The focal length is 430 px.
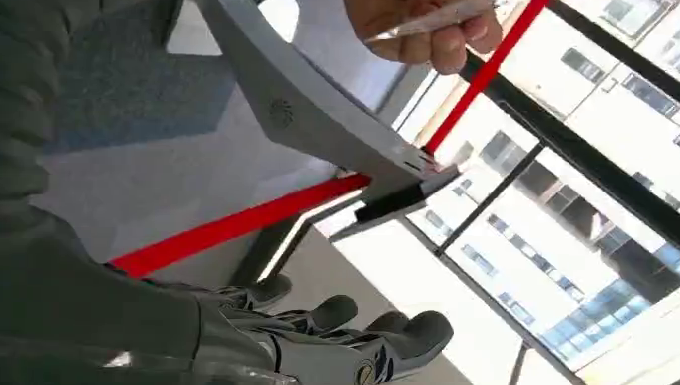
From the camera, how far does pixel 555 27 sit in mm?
2970

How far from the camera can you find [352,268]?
305.6 cm

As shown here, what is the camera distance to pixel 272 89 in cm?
131.5

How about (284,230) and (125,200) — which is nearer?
(125,200)

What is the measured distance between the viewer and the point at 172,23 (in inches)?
55.71

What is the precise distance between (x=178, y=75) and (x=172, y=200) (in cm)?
79.6

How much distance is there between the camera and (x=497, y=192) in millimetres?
3288

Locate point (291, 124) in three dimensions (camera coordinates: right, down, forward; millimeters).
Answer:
(-146, -204, 1310)

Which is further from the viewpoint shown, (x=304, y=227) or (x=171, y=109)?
(x=304, y=227)

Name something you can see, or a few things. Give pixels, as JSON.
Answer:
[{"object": "card", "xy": [435, 15]}]

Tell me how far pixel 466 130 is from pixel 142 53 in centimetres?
256.6

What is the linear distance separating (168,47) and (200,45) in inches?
5.32

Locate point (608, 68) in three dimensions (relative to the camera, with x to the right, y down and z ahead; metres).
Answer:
(1.751, -0.808, 2.826)

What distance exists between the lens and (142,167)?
184.9cm

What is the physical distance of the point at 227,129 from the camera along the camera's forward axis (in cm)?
213.2

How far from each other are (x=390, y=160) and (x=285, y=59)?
19.28 inches

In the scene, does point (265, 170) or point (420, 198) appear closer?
point (420, 198)

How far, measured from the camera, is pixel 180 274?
2.873 meters
